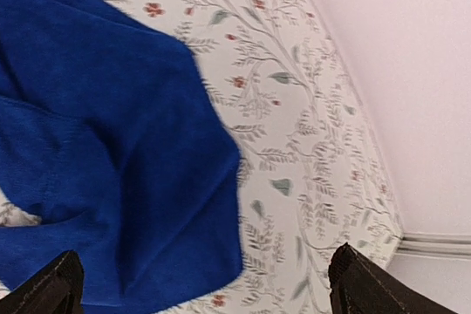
- gripper axis vs the blue towel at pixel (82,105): inside 5 centimetres? Answer yes or no.
- No.
- 6.6 centimetres forward along the gripper axis — would that still leave it short of the blue towel? Answer yes or no.
- Yes.
